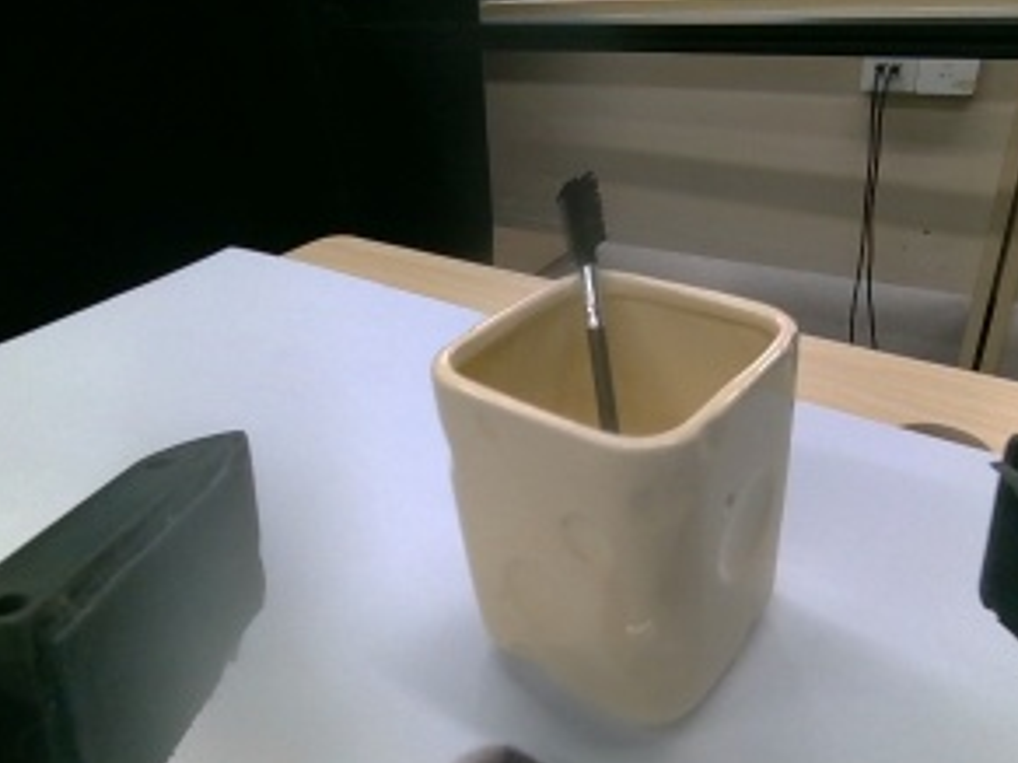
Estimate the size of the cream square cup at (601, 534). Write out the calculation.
Physical span ≈ 13.1 cm
Edge pixels: (588, 701), (623, 275)
Apparent span = √((623 − 588)² + (701 − 275)²) = 427 px
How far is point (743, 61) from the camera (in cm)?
134.6
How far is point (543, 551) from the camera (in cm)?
20.1
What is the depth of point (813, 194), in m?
1.395
